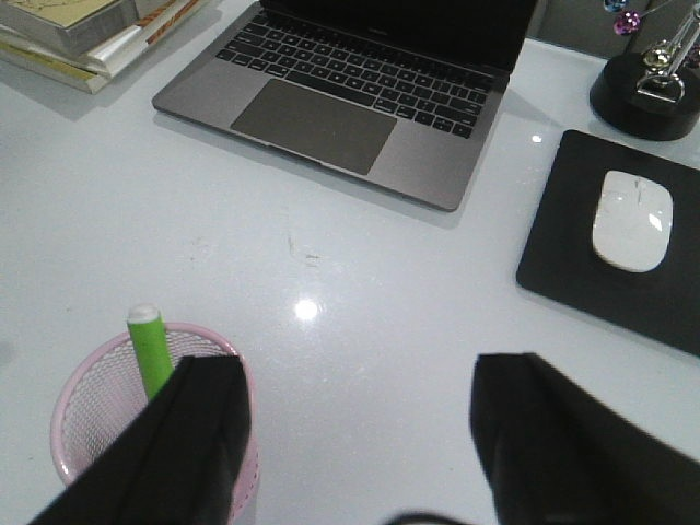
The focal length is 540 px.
[request] For this image, determine the depth of point (164,141).
[a] 30.1 centimeters [b] 49.4 centimeters [c] 18.4 centimeters
[reply] b
[request] Based on this photo, what's the distance between point (275,368) and point (334,212)?
[a] 14.7 centimeters [b] 8.5 centimeters
[reply] a
[request] If I'm looking through this camera, how far away is point (422,314)?
[a] 87.9 centimeters [b] 27.2 centimeters [c] 40.2 centimeters [d] 59.5 centimeters
[reply] c
[request] What is the distance between point (454,101) and point (561,178), measured point to point?
[a] 13.0 centimeters [b] 9.1 centimeters
[reply] a
